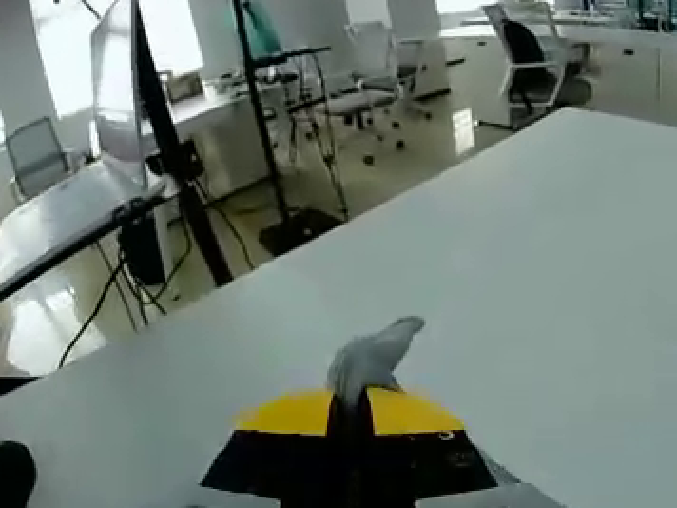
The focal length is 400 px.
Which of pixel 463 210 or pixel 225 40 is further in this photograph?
pixel 225 40

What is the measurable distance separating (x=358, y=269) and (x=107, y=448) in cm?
31.5

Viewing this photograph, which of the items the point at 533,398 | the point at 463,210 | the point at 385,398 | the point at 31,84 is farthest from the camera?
the point at 31,84

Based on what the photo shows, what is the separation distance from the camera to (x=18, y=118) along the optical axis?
10.232 feet

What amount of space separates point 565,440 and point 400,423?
0.655 ft

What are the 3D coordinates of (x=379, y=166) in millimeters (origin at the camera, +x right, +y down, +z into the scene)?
(281, -595, 2687)

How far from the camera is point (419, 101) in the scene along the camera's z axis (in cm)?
396.2

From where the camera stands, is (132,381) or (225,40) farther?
(225,40)

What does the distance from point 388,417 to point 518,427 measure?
193mm

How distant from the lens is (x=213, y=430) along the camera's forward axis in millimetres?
289

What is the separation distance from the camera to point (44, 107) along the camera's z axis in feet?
10.692

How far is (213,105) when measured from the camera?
73.13 inches

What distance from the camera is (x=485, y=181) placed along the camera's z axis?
0.553 m

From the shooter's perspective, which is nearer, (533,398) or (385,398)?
(385,398)

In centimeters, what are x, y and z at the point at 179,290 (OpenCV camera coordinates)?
(-77.4, 18.9, 185.8)

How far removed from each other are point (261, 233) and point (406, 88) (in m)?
2.172

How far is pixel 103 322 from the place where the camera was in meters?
1.788

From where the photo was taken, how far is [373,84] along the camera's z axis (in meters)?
2.830

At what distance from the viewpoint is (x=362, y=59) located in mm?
2916

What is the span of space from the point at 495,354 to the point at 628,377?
11.3 cm

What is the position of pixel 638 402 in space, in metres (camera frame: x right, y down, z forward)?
(0.214, 0.114, 0.216)

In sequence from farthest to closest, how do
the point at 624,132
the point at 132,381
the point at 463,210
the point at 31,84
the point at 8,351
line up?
the point at 31,84
the point at 8,351
the point at 624,132
the point at 463,210
the point at 132,381

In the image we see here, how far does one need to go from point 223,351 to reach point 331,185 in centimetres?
227.3
